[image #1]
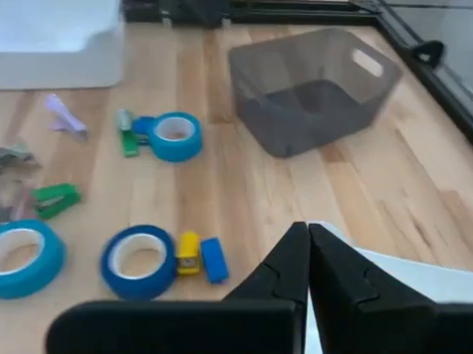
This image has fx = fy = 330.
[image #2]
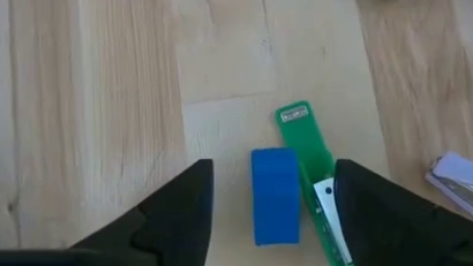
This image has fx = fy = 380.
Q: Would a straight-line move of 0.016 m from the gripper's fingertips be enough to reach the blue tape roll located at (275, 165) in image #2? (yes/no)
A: no
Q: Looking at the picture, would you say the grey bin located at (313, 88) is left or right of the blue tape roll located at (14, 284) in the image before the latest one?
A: right
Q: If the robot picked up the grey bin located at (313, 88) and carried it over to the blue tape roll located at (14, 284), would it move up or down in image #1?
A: down
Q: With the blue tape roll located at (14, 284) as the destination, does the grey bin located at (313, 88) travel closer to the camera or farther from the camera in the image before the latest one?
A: closer
